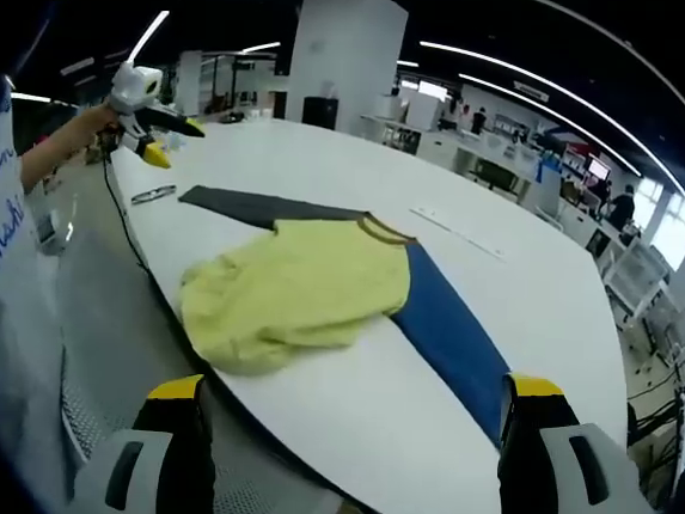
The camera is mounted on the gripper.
Input: Could you estimate how far the surface at (319, 320) is from the camera?
Output: 28.9 cm
Input: Need to know if the surface at (416, 104) is further from the camera than the surface at (238, 231). Write 1 for yes and 0 for no.
Output: 1
Input: 120 cm: is the surface at (458, 195) farther than that from the camera? Write 1 for yes and 0 for no.
Output: 0
Input: Does the surface at (386, 271) lie farther from the camera than the surface at (375, 457)? Write 1 for yes and 0 for no.
Output: 1
Input: Distance of the surface at (417, 471) from the lens?
Output: 18.0 cm
Input: Tell me how far it is between the surface at (375, 457) and the surface at (417, 471).
Output: 4.9 cm
